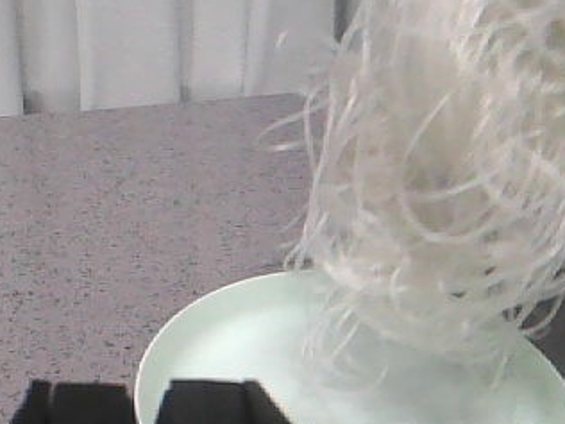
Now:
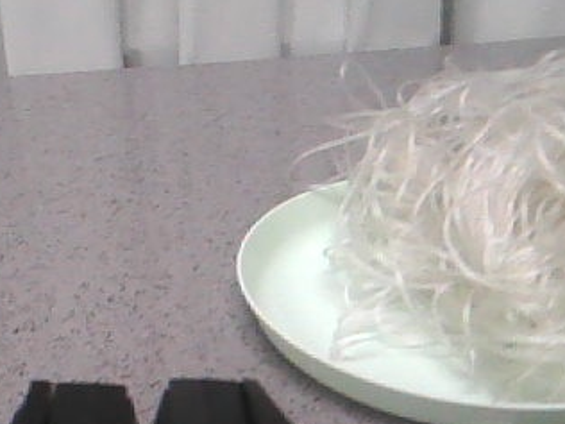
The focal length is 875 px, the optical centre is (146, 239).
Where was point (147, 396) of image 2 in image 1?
out of view
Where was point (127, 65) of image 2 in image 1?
[29, 111]
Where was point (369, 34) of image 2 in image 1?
[266, 75]
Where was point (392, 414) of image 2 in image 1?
out of view
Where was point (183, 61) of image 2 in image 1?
[84, 107]
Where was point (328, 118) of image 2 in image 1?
[227, 180]
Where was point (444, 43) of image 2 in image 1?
hidden
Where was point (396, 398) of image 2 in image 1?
out of view
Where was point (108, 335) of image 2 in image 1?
out of view
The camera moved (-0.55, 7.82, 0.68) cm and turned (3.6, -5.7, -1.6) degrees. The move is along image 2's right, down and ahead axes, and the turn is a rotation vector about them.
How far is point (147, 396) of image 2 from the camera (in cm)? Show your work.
Same point in image 1: out of view, so can't triangulate
Depth ≈ 32.5 cm
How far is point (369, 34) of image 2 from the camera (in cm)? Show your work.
Same point in image 1: (266, 75)
Lens distortion: small
With the camera's turn undone = (266, 75) rotated by (-3.6, 5.7, 1.6) degrees = (358, 133)
Shift in y = 133 − 34 = 99 px
Pixels from centre = 133 − 239 = -106 px
Depth = (focal length × move down − pixels from centre × move ahead) ÷ shift = (875 × 7.82 − (-106) × 0.68) ÷ 99 = (6842.5 − (-72.08)) ÷ 99 = 6914.58 ÷ 99 = 69.8 cm
